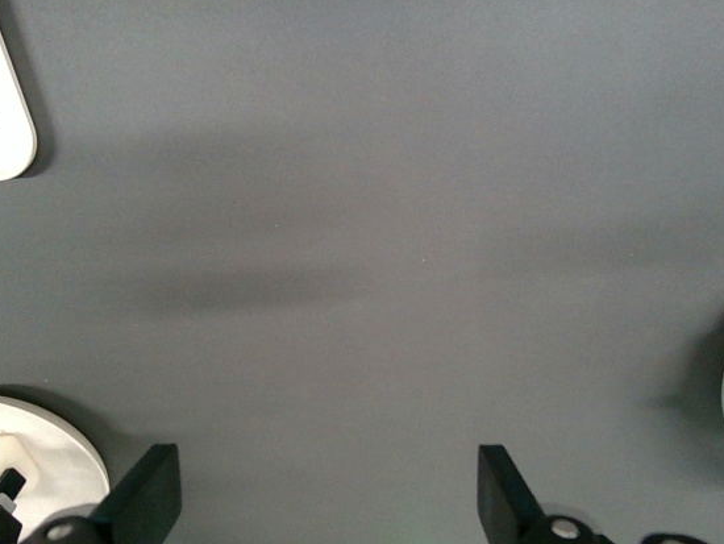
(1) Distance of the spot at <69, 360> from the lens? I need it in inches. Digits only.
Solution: 17.4
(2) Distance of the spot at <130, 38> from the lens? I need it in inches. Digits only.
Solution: 12.9
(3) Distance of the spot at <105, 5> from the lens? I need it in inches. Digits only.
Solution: 12.6
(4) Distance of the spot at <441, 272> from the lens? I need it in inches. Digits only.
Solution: 15.9
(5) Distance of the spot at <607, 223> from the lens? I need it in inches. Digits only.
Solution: 15.3
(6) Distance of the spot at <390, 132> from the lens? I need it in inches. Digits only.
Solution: 14.0
